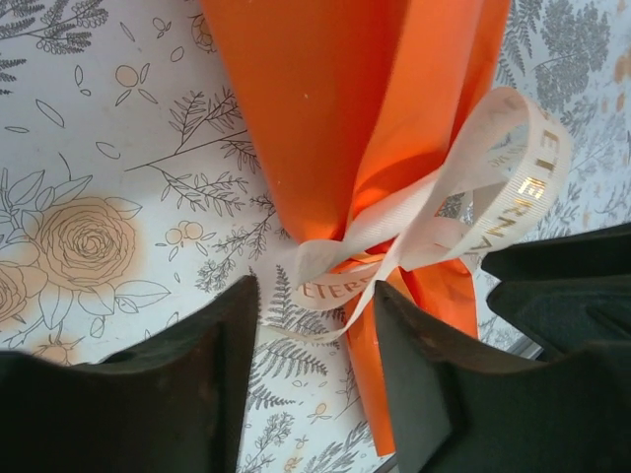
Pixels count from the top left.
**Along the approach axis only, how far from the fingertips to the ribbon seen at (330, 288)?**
Approximately 2.7 centimeters.

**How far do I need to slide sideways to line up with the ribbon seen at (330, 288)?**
Probably 0.8 centimeters to the right.

